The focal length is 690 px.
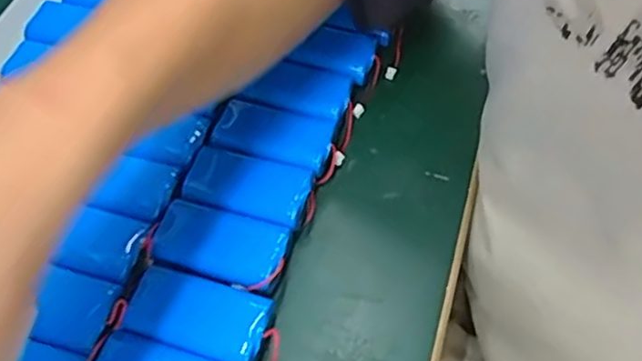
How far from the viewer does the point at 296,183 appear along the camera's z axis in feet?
1.254

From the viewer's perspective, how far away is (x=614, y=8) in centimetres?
22.7

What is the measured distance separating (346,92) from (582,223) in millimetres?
175

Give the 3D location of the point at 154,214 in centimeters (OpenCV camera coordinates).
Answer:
(-8.9, 1.8, 37.5)

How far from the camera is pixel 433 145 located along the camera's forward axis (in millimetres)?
415

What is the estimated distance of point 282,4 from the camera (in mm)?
329

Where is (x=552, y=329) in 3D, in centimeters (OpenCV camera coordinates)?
(11.5, 7.4, 34.0)

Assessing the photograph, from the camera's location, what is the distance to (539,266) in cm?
32.6

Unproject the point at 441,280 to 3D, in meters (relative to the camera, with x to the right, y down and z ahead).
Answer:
(0.063, 0.053, 0.363)

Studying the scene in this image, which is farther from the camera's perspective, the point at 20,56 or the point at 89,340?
the point at 20,56

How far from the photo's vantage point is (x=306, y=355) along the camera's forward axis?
34.4 cm

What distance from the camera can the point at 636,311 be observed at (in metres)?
0.274

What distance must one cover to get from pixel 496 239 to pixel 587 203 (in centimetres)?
8.5

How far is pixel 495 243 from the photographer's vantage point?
35.9 centimetres

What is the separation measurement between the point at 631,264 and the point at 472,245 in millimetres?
126

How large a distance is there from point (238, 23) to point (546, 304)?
0.649 feet

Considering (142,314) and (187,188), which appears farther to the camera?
(187,188)

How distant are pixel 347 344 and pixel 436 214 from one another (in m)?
0.088

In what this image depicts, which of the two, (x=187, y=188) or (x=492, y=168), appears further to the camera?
(x=187, y=188)

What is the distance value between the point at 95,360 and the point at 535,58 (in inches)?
9.40

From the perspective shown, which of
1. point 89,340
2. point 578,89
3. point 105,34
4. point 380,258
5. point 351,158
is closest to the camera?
point 578,89

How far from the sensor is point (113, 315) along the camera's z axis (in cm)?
33.9

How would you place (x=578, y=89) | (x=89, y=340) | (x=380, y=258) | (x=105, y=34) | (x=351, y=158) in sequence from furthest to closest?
(x=351, y=158) → (x=380, y=258) → (x=89, y=340) → (x=105, y=34) → (x=578, y=89)
